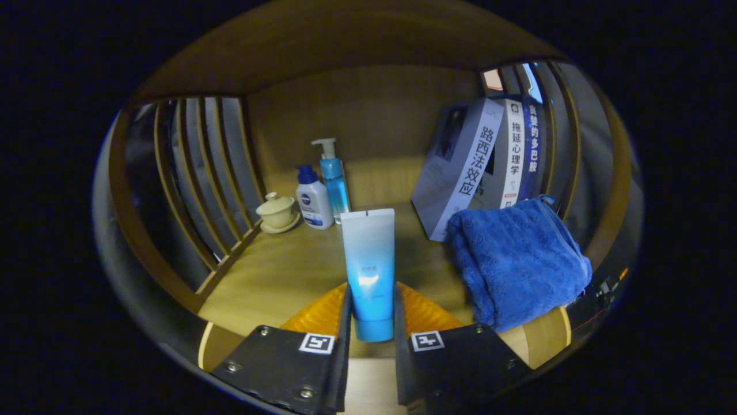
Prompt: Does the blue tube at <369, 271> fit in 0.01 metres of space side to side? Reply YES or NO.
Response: NO

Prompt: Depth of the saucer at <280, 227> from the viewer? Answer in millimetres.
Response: Maybe 336 millimetres.

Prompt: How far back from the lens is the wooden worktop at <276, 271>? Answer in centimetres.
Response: Depth: 24.7 centimetres.

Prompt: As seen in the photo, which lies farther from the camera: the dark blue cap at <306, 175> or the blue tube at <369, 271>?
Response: The dark blue cap is the farther one.

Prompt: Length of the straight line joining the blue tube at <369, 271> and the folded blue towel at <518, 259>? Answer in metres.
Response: It's about 0.151 metres.

